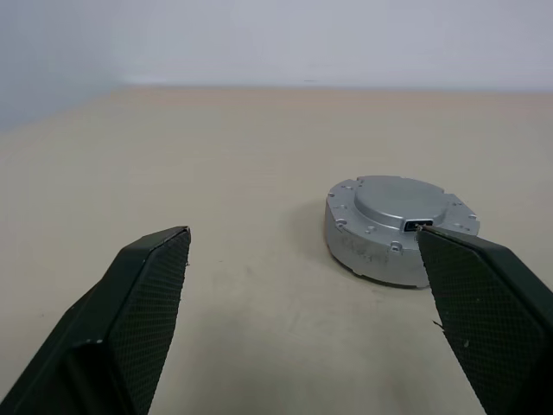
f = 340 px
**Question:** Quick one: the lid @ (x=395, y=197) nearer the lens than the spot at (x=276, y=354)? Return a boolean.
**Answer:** false

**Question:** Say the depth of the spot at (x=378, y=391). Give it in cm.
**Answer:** 12.6 centimeters

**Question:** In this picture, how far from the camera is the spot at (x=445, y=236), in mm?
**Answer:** 89 millimeters

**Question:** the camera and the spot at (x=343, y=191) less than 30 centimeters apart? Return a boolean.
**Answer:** true

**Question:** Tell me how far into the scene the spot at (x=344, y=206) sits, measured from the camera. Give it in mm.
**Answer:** 198 millimeters

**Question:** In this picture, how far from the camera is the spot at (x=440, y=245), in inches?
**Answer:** 3.5 inches

